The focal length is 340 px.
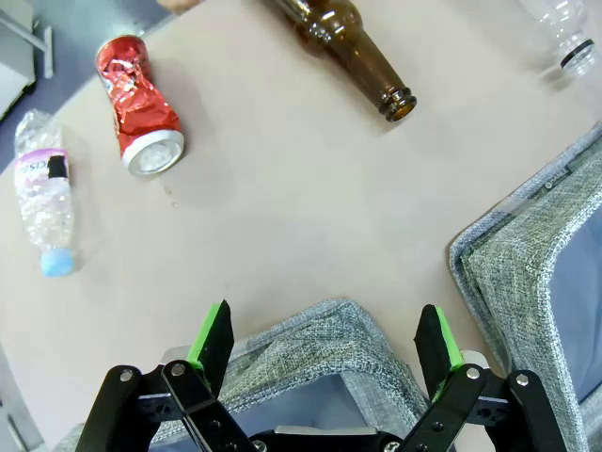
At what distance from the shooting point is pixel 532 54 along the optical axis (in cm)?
24.4

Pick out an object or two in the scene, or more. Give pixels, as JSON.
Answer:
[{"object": "red dented can", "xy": [140, 108]}, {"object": "small crushed bottle", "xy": [42, 202]}]

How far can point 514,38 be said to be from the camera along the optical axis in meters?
0.247
